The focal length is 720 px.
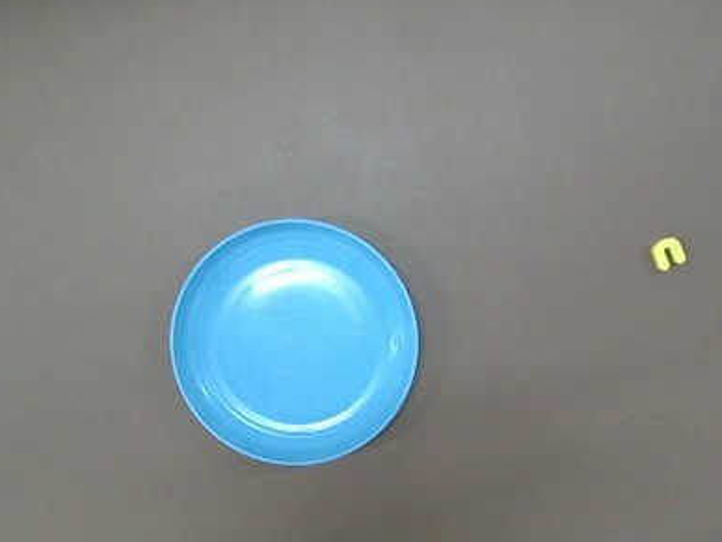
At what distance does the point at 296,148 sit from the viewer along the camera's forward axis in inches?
23.52

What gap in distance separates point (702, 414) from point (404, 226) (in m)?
0.30

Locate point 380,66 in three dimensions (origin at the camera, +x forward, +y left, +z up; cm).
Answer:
(59.5, -1.6, 16.5)

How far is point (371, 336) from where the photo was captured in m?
0.59

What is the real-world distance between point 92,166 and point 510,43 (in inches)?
13.99

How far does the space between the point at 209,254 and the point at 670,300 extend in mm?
380

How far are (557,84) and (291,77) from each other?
216 millimetres

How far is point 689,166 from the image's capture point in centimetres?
58.9

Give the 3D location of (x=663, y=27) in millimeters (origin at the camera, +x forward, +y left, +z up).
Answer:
(588, -246, 198)

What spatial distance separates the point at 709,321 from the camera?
590 millimetres

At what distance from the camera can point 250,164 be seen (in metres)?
0.60

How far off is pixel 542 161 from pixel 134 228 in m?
0.34

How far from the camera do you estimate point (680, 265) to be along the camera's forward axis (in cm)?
59.0

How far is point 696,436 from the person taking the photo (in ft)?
1.94

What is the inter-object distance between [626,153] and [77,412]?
1.653 ft

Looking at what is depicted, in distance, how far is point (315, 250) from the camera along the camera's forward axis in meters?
0.59

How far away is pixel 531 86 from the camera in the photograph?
23.29 inches

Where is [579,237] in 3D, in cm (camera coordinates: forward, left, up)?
(59.2, -18.1, 2.7)
